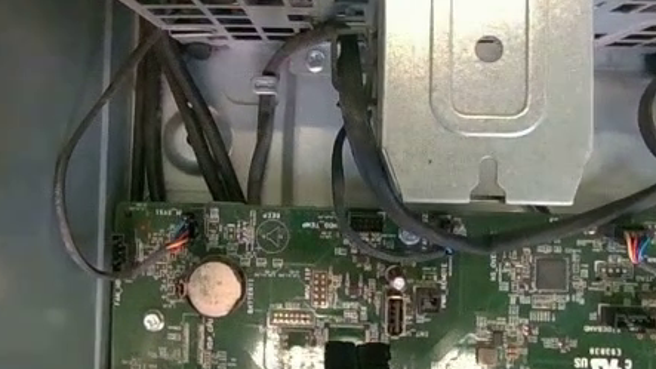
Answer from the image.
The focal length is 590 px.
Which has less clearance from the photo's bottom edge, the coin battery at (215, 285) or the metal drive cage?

The coin battery

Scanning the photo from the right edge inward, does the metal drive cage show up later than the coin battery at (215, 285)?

No

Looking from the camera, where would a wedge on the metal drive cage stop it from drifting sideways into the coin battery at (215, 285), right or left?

Left

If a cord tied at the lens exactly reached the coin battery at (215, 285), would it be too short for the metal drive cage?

No

